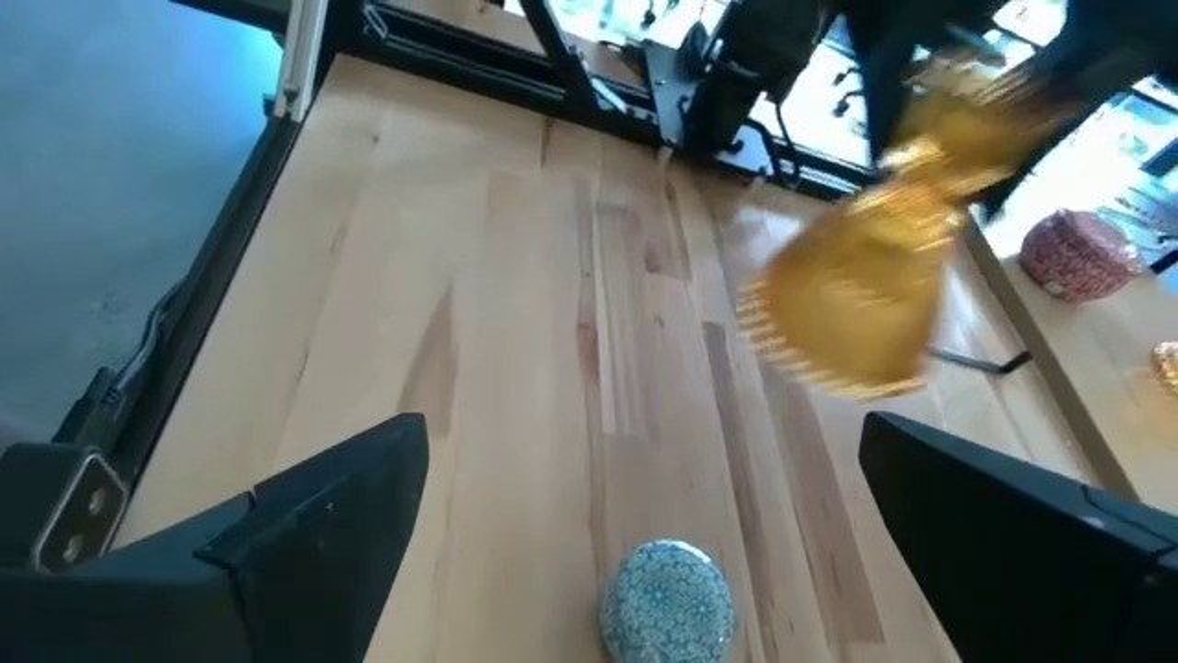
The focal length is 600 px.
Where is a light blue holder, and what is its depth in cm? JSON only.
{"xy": [669, 616], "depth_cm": 27.7}
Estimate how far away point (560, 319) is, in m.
0.420
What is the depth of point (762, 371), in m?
0.463
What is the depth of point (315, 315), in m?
0.353
